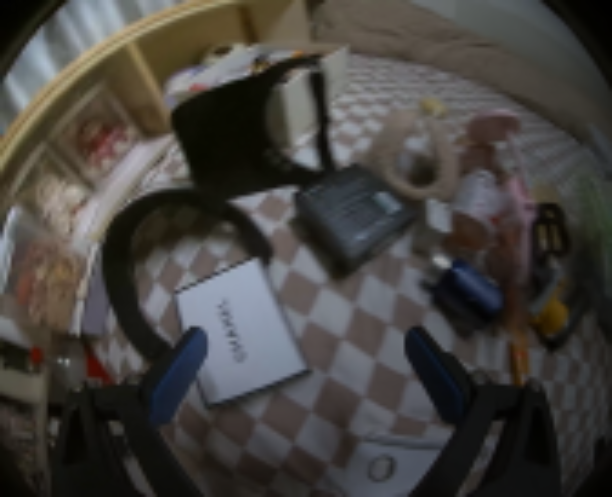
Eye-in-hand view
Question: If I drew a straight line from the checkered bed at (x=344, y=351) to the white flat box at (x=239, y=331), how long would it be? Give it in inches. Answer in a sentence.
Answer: Measured point to point, the checkered bed at (x=344, y=351) and the white flat box at (x=239, y=331) are 4.5 inches apart.

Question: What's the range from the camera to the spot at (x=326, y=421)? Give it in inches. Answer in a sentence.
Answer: The distance from the camera to the spot at (x=326, y=421) is 8.1 inches.

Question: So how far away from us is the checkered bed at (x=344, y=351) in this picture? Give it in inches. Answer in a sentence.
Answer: Relative to the camera, the checkered bed at (x=344, y=351) sits at a depth of 9.5 inches.

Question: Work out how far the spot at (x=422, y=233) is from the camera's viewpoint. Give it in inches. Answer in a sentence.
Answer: The spot at (x=422, y=233) appears at a camera distance of 9.6 inches.

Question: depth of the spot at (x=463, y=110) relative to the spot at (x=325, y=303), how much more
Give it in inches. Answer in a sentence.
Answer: Subtracting the depth of the spot at (x=325, y=303) from that of the spot at (x=463, y=110) gives 6.4 inches.

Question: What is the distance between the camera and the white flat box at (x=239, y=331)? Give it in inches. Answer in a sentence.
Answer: The white flat box at (x=239, y=331) has a depth from the camera of 8.4 inches.

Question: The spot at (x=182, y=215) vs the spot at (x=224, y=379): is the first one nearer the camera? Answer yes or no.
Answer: No

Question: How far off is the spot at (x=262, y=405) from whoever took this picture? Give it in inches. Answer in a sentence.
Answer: By my estimate, the spot at (x=262, y=405) is 8.7 inches from the camera.

